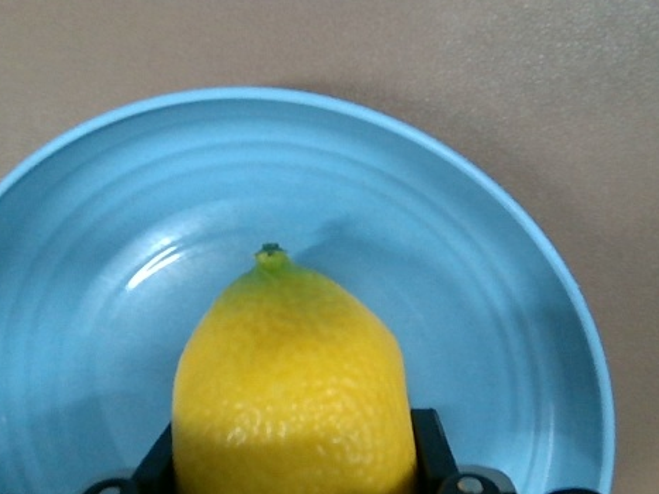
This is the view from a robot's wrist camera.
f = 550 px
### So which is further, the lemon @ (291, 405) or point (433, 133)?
Point (433, 133).

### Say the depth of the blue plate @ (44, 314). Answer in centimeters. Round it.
17cm.

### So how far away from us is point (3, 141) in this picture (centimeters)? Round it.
17cm.

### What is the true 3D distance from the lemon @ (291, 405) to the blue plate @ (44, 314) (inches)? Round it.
4in.

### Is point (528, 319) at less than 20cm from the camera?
Yes.

